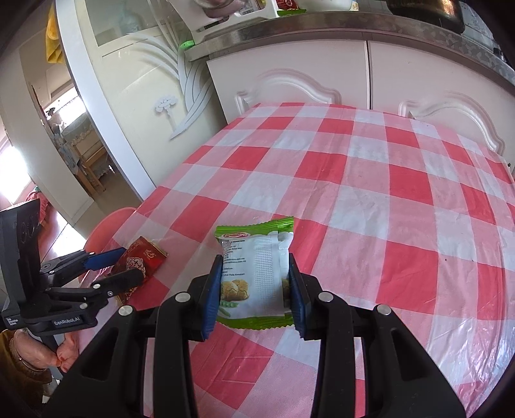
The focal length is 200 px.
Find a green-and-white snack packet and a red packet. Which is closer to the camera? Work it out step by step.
Green-and-white snack packet: pixel (254, 288), depth ≈ 9.6 cm
Red packet: pixel (144, 256), depth ≈ 18.3 cm
Comparison: 9.6 < 18.3
Answer: green-and-white snack packet
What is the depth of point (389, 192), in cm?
17.0
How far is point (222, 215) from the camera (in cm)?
21.0
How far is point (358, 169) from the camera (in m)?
0.203
